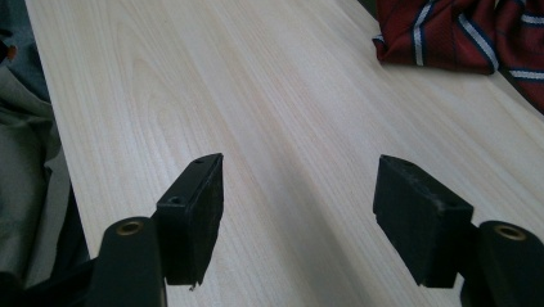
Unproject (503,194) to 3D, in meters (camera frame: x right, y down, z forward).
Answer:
(0.121, 0.021, 0.145)

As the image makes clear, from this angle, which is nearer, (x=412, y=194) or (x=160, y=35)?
(x=412, y=194)

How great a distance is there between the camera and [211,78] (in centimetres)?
19.1

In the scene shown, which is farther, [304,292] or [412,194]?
[304,292]

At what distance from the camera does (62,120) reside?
19.8 cm

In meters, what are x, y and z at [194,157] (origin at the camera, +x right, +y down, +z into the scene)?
(-0.048, 0.002, 0.174)

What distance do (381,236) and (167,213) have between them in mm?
116

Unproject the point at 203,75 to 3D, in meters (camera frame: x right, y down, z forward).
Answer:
(-0.047, -0.054, 0.193)

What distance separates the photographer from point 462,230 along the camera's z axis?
6.7cm

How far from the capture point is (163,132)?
0.601 ft

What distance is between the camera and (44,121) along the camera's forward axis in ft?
0.921

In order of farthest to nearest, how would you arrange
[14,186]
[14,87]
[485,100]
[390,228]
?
[14,87], [14,186], [485,100], [390,228]

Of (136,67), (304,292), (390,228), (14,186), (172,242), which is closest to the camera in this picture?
(172,242)

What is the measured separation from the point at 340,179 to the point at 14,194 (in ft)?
0.894

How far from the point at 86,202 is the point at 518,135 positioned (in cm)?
25.7

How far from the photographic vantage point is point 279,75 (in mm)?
185

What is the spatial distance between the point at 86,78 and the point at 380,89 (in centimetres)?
20.9

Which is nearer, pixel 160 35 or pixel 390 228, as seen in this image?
pixel 390 228

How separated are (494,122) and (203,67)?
0.183 meters

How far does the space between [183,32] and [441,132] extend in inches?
7.41

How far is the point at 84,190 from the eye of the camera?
17.7 cm

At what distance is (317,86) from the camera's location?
17.9 centimetres

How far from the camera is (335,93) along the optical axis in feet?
0.576
